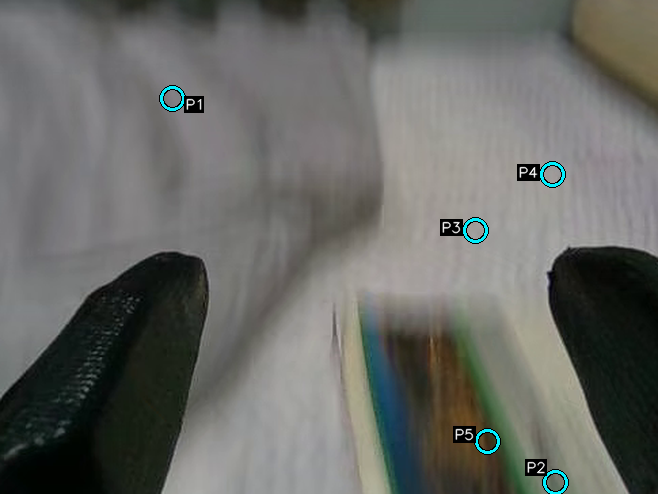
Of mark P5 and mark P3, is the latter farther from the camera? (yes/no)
Yes
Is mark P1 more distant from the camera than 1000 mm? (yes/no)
No
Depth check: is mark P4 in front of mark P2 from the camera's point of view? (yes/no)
No
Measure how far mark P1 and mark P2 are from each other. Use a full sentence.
As the crow flies, mark P1 to mark P2 is 592 mm.
